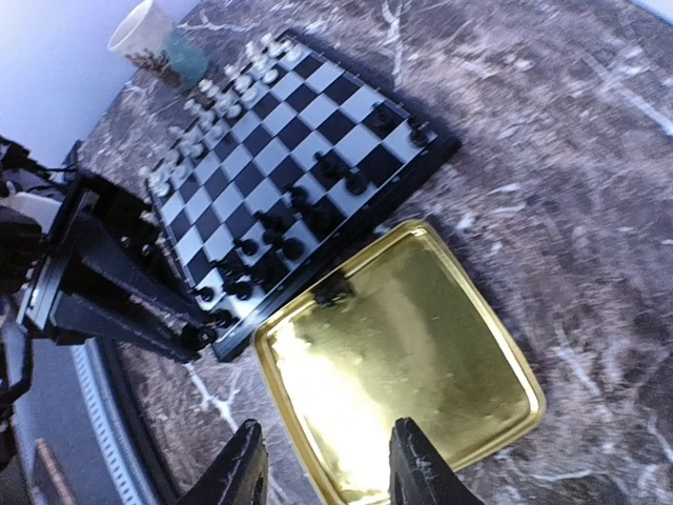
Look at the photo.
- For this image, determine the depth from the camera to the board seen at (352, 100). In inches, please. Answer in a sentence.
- Relative to the camera, the board seen at (352, 100) sits at a depth of 12.4 inches.
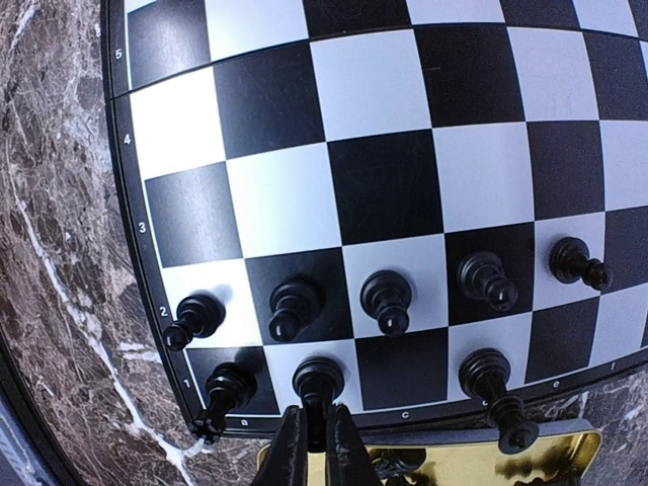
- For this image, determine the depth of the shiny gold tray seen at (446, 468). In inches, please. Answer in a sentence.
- Relative to the camera, the shiny gold tray seen at (446, 468) sits at a depth of 5.5 inches.
